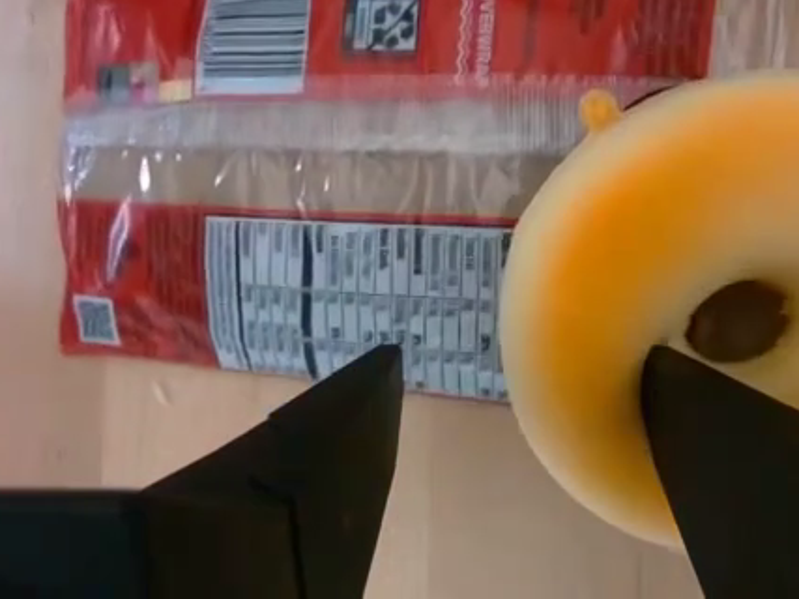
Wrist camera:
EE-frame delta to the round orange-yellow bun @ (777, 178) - 1.6 inches to the right, 1.4 inches up, 0.1 inches back.
